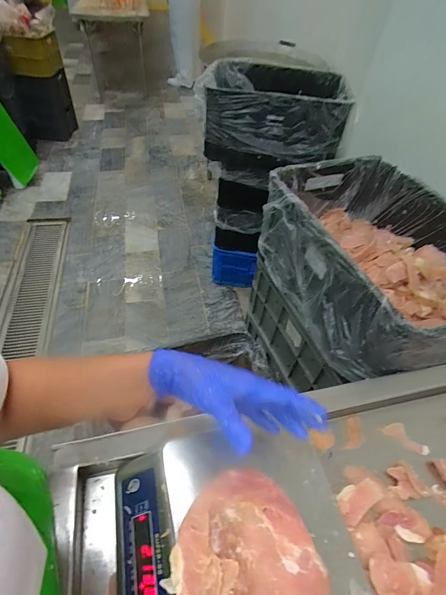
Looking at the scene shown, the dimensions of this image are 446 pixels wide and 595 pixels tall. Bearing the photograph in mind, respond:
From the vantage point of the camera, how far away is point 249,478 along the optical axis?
12.34 inches

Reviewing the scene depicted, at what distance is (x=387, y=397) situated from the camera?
1.757 feet

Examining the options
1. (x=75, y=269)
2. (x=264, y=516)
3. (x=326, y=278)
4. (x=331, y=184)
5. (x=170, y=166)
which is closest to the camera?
(x=264, y=516)

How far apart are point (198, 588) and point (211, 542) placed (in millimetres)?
33

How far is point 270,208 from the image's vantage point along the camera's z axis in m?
0.769

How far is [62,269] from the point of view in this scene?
188.9cm

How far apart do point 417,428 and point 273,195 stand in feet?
1.774

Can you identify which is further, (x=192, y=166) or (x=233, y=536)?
(x=192, y=166)

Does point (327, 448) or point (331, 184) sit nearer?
point (327, 448)

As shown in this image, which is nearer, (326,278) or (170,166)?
(326,278)

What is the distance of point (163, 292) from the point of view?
5.817 ft

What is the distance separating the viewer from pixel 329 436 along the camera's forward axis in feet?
1.714

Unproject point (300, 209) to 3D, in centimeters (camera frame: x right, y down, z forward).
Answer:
(16.1, -18.2, 67.1)

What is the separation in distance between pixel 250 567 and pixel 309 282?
529mm

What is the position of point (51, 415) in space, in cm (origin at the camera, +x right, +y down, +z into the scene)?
(-19.2, 13.3, 36.3)

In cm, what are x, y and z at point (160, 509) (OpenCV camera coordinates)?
(-7.3, 24.8, 37.9)

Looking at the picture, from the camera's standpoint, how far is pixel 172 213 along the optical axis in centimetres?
224.9

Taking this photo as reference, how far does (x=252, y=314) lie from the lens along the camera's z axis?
108.2 centimetres

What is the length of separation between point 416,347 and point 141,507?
457 mm

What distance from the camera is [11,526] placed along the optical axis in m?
0.231

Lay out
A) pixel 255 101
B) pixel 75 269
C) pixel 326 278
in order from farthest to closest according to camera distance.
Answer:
pixel 75 269, pixel 255 101, pixel 326 278

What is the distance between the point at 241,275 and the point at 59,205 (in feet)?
4.887

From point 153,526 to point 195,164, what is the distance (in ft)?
8.740
